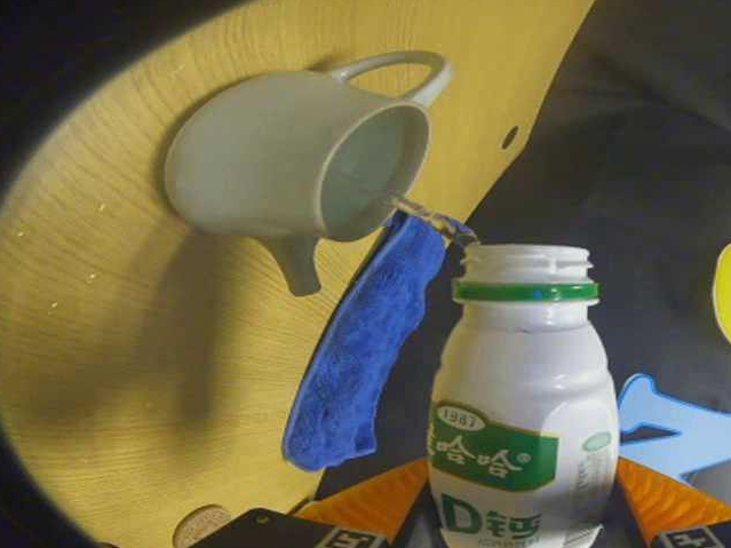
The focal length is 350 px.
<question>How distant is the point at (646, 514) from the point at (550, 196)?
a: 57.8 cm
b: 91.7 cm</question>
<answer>a</answer>
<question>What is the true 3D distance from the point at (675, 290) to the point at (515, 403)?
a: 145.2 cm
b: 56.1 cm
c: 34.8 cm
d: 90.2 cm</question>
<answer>b</answer>
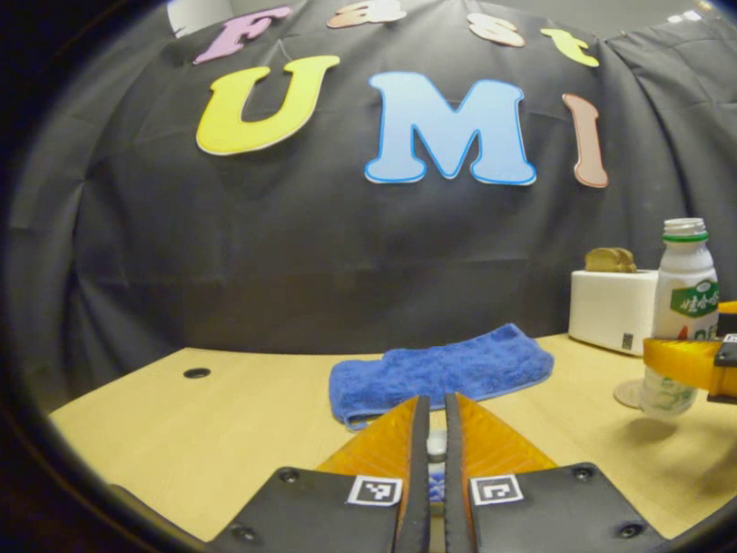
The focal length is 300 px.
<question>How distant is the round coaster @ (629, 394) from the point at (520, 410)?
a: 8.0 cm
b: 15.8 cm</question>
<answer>b</answer>
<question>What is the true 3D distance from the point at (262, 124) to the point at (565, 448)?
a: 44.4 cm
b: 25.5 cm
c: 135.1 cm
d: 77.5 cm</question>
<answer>d</answer>
